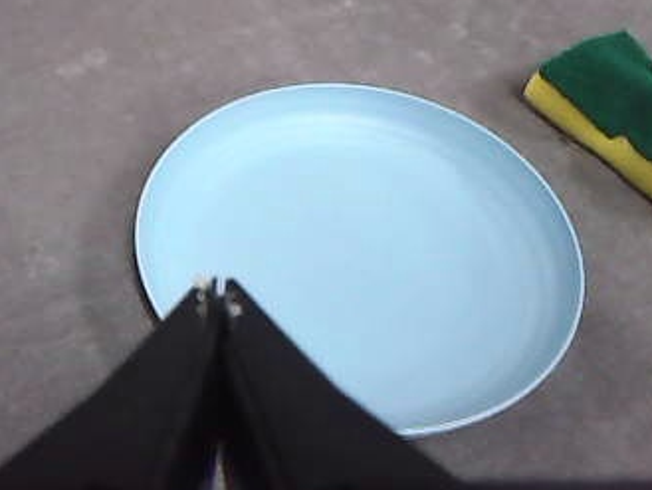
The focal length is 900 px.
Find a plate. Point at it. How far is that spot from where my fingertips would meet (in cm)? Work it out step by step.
Where the fingertips would meet: pixel (216, 310), depth ~ 13.3 cm
Plate: pixel (403, 245), depth ~ 43.3 cm
Ahead = object depth - fingertip depth = 43.3 - 13.3 = 30.0 cm
Right of the fingertips ~ 9.0 cm
Down from the fingertips ~ 2.9 cm
Total distance = sqrt(ahead**2 + right**2 + down**2) = sqrt(30.0**2 + 9.0**2 + 2.9**2) = 31.5 cm
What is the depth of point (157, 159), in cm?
47.5
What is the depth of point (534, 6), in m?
0.584
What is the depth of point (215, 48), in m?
0.542
